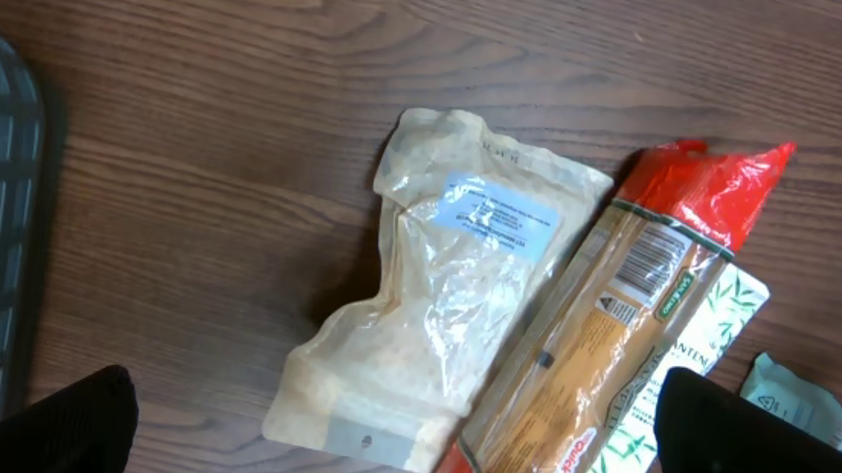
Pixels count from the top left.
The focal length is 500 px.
Projected onto the approach axis, the distance from the fingertips to the teal packet comes to 7.1 in.
Counting only the direction the gripper points, the package at 488,202 is ahead of the jaw tips by 7.4 in.
To aim the arm at the teal packet, jog it 11.3 in to the right and 7.5 in down.
Relative to my fingers, the package at 488,202 is on my right.
